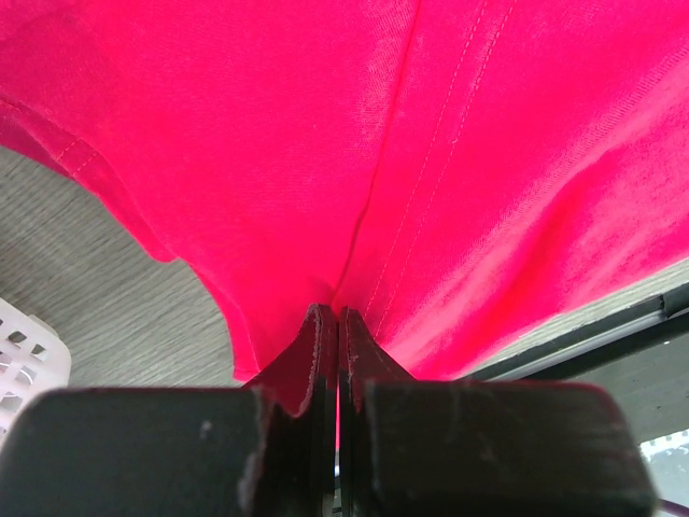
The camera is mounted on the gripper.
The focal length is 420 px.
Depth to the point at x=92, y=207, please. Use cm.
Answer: 16.7 cm
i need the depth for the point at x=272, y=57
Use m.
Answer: 0.132 m
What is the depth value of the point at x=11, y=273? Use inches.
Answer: 7.2 in
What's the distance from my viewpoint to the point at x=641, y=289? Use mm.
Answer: 213 mm
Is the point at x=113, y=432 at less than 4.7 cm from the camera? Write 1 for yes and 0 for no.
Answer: 1
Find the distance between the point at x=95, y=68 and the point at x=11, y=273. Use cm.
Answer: 10.9 cm
